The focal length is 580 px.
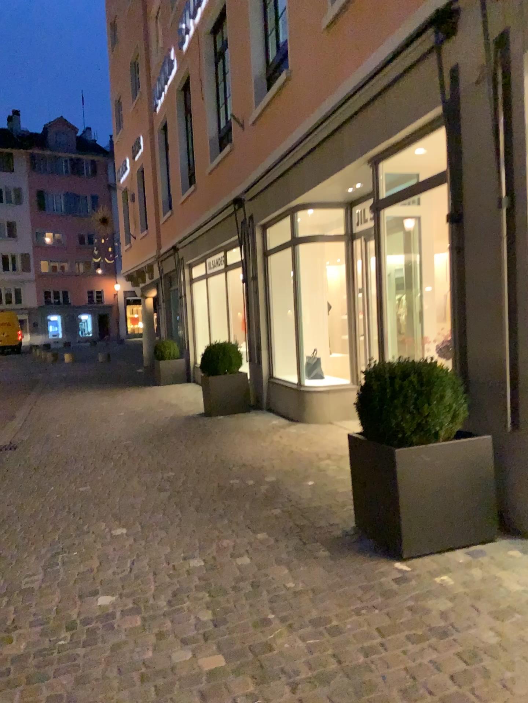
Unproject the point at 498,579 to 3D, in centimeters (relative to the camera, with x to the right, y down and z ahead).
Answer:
(111, 111, 275)

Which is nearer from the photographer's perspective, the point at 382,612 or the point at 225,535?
the point at 382,612

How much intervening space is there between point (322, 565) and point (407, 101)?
3.21 m

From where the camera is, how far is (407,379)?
127 inches

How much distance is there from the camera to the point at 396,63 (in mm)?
4297

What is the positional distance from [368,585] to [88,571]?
1.56 metres

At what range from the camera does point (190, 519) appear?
3.96 metres

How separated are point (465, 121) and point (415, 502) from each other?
2270 mm

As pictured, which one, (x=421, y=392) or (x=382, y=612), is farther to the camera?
(x=421, y=392)

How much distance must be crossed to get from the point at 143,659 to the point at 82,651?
303 mm

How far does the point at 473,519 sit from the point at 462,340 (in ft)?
3.60

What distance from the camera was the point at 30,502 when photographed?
4.70m

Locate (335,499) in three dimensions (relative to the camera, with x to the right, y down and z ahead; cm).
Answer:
(51, 110, 409)

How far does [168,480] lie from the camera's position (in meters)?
4.95

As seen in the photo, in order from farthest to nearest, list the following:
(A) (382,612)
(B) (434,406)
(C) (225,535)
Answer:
(C) (225,535)
(B) (434,406)
(A) (382,612)

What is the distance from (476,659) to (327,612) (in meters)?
0.67

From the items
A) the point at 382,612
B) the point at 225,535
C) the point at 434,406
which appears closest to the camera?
the point at 382,612

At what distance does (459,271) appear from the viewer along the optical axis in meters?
3.61

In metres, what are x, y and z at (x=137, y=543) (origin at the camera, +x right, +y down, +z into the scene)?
(-0.77, 1.23, 3.59)

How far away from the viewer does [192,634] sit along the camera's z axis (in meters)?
2.50

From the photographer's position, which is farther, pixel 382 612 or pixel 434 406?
pixel 434 406

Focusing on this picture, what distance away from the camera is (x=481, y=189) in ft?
11.2

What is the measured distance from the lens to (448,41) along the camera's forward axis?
3.68 m
